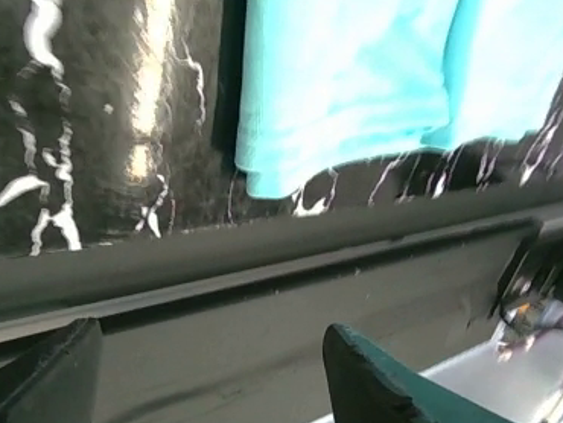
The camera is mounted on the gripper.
1. In this picture, how far from the camera is the spot at (8, 154) in millimeters? No need to be exact.
around 174 mm
2. What's the depth to the spot at (376, 20) in millimeters? No need to be exact.
around 246 mm
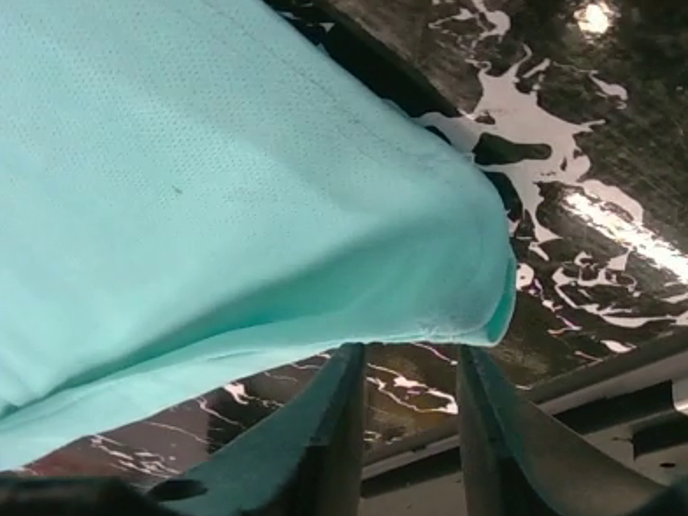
3. In this picture, how far from the camera is the spot at (632, 127) in millimeters? No need to be exact.
around 140 mm
4. What's the depth to the spot at (299, 309) in millimeters? No need to be exact.
around 212 mm
